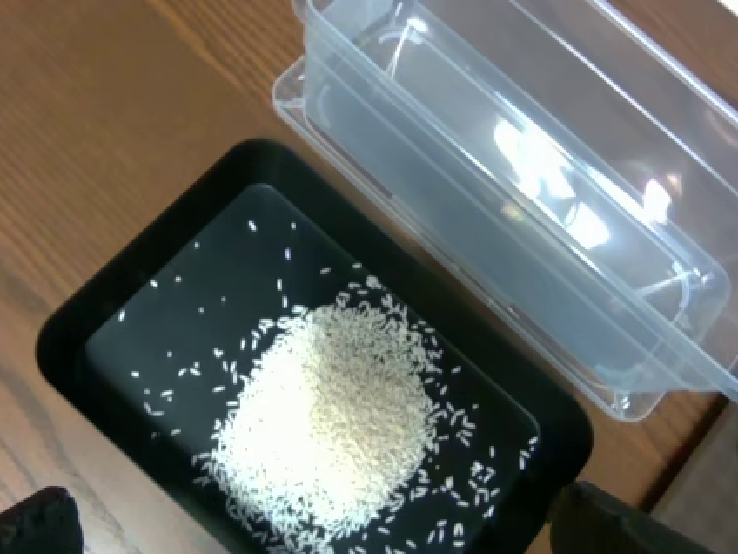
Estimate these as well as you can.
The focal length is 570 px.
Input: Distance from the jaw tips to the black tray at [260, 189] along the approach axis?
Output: 0.296m
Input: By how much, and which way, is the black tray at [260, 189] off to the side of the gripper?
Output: 0.035m to the left
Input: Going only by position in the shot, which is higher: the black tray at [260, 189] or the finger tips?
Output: the black tray at [260, 189]
